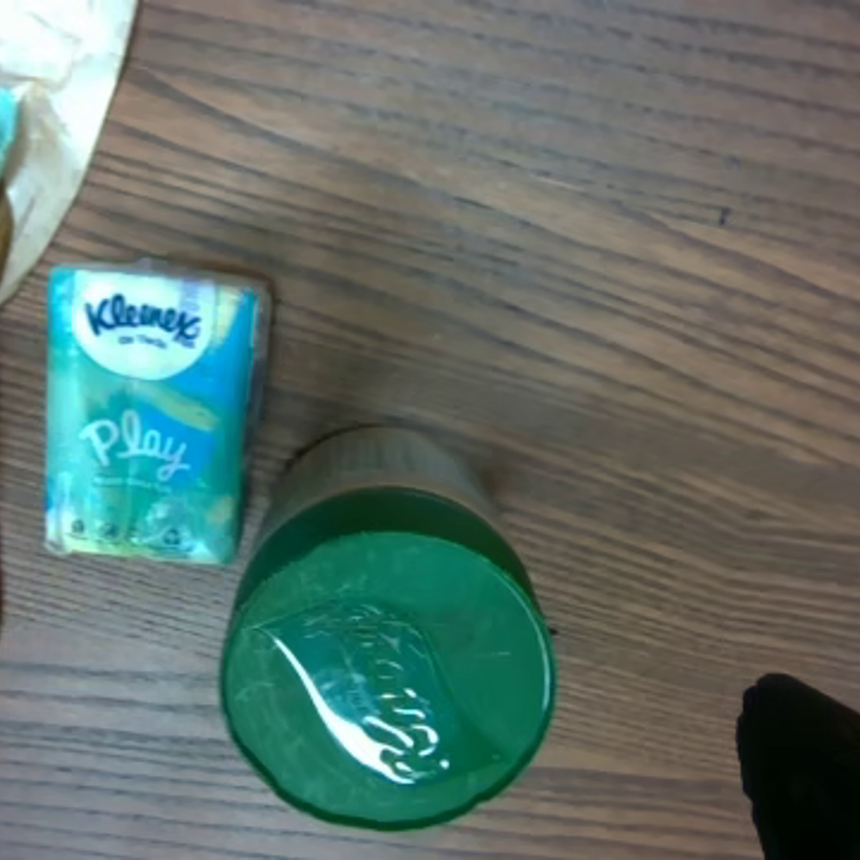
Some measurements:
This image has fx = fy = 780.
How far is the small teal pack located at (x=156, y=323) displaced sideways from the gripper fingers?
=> I need to move sideways to line up with the small teal pack located at (x=156, y=323), and the move is 54 millimeters to the left.
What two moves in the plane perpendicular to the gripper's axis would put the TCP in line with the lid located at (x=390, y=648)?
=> To line the gripper up with the lid located at (x=390, y=648) in its own frame, it should move 4 millimeters to the right and 28 millimeters down.
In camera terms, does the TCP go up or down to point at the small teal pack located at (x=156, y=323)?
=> For the jaws to point directly at the small teal pack located at (x=156, y=323), the camera frame direction is up.
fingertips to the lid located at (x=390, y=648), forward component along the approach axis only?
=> The approach-axis offset between the TCP and the lid located at (x=390, y=648) is 44 millimeters.
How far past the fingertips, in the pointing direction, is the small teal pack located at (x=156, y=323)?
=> Along where the gripper points, the separation between its tips and the small teal pack located at (x=156, y=323) is 113 millimeters.
